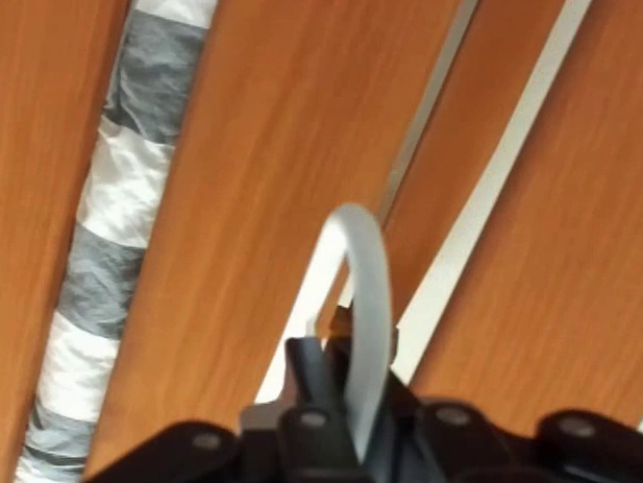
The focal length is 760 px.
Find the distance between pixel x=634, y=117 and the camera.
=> 0.444 m.
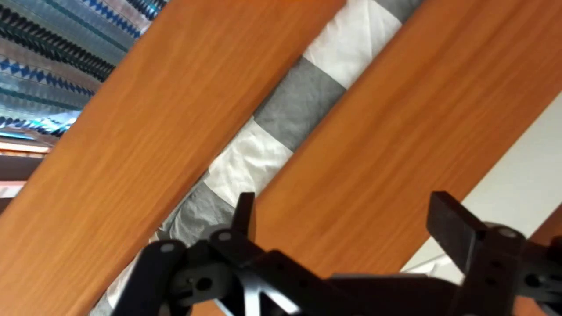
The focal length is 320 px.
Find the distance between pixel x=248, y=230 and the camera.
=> 0.126 m.
